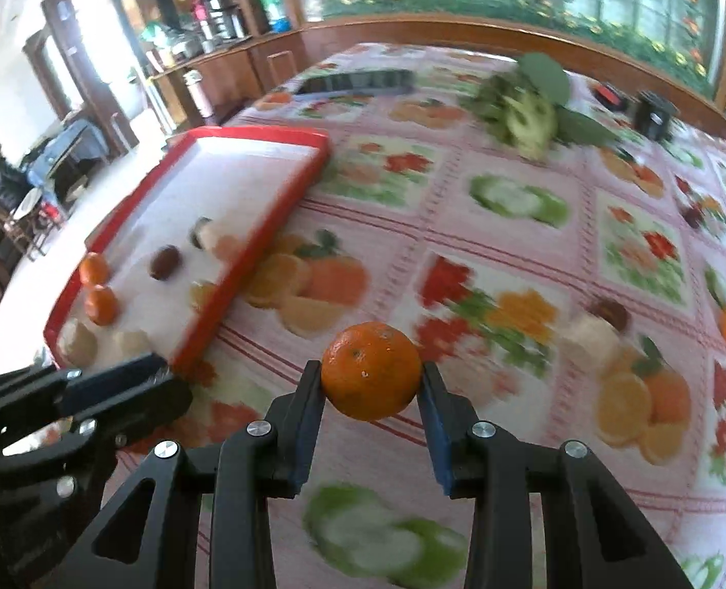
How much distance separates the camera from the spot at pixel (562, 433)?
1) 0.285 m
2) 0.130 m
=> 2)
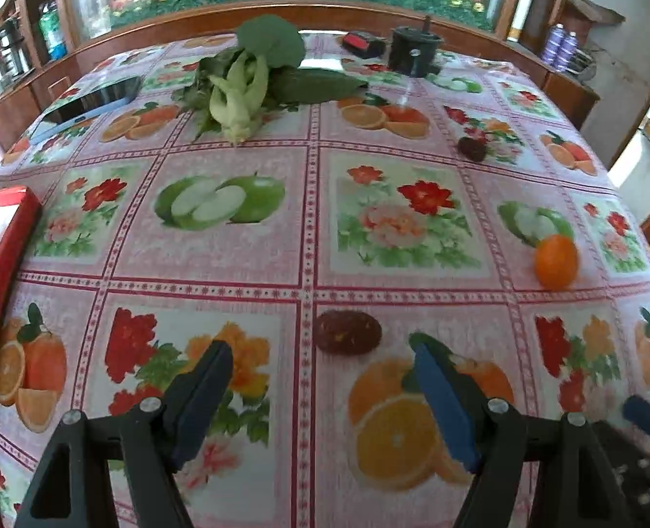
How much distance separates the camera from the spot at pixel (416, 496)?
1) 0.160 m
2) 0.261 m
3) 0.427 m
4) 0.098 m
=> 4)
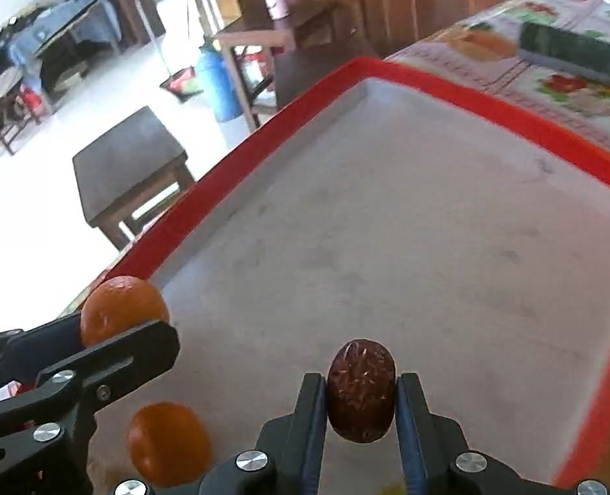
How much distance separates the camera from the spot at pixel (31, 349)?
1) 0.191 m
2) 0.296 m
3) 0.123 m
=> 3)
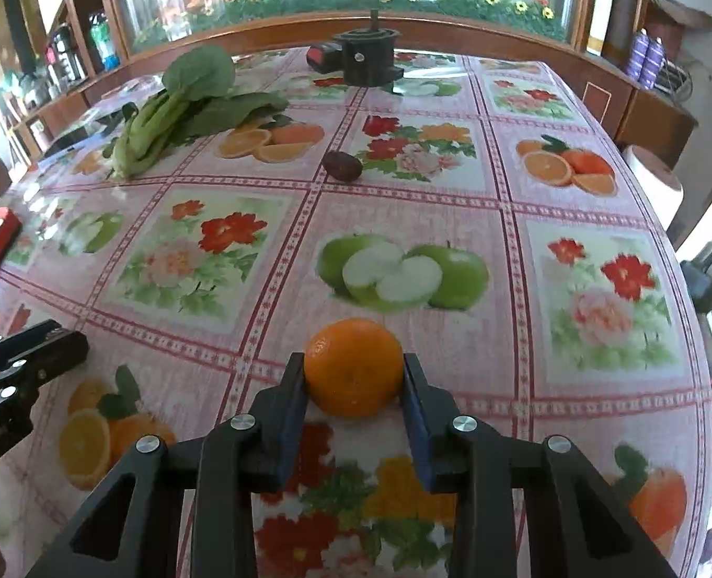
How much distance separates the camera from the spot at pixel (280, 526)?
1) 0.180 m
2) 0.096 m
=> 2)
